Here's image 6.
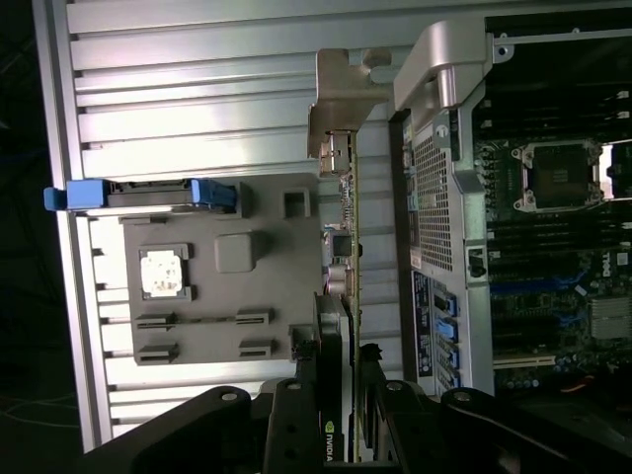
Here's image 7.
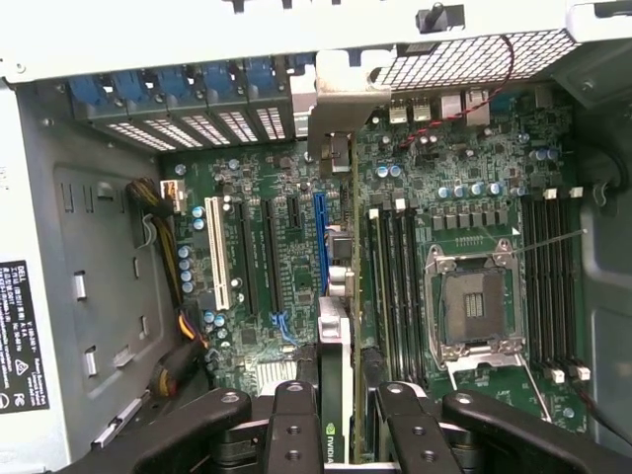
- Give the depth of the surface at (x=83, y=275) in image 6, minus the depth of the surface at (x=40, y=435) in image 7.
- 0.279 m
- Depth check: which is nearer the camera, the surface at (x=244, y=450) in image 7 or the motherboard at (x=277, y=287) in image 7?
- the surface at (x=244, y=450) in image 7
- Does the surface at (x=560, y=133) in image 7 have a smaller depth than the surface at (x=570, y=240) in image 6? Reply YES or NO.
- YES
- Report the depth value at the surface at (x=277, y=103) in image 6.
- about 0.430 m
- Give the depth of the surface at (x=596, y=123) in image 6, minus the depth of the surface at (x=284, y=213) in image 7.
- 0.106 m
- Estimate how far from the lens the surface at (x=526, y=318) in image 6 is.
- about 0.425 m
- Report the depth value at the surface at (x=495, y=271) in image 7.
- about 0.308 m
